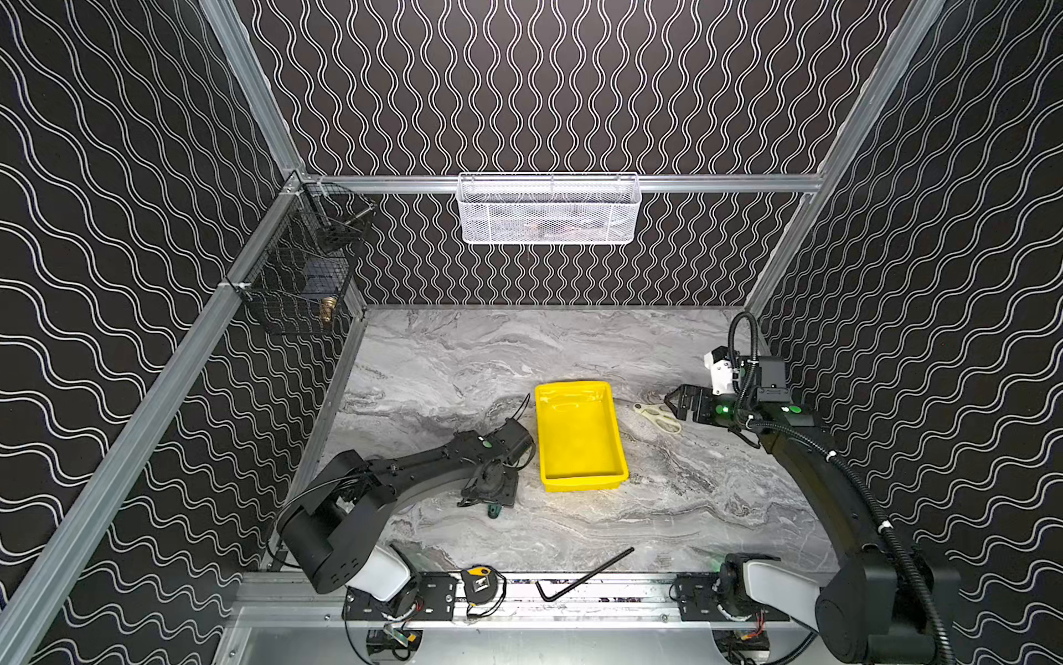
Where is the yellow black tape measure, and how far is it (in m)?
(480, 581), 0.750 m
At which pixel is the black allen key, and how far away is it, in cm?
(593, 572), 78.3 cm
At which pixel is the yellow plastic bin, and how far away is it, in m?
(581, 443), 0.940 m
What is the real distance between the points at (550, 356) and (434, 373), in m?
0.310
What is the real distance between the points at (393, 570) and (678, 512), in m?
0.567
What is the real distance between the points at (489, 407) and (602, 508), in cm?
35.2
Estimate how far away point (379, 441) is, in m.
0.970
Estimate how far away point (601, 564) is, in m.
0.794
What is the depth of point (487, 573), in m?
0.759
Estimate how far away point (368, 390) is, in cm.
104.8
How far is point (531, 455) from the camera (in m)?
0.746
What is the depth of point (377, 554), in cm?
54.5
